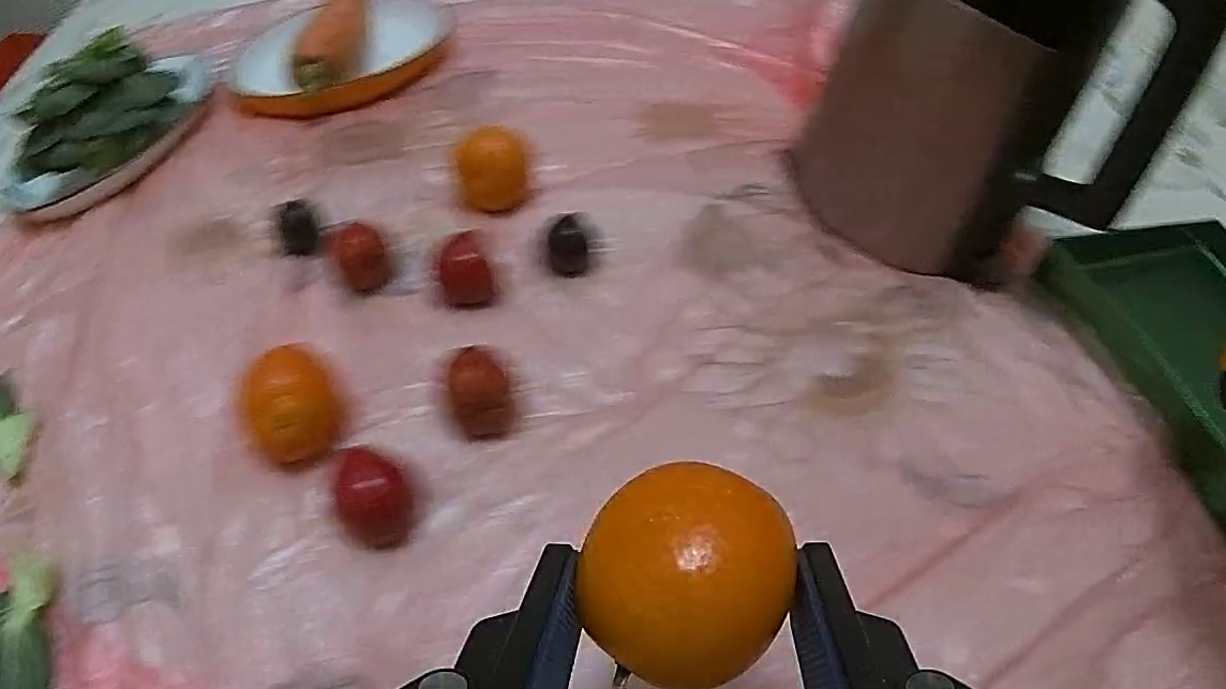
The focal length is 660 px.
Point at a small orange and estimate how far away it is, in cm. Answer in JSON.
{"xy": [686, 571], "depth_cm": 10.1}
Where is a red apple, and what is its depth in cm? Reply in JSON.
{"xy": [370, 490], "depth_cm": 20.2}
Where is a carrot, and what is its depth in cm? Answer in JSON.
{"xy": [329, 49], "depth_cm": 33.1}
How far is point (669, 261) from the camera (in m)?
0.305
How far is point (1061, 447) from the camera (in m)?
0.270
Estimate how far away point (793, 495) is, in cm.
24.0
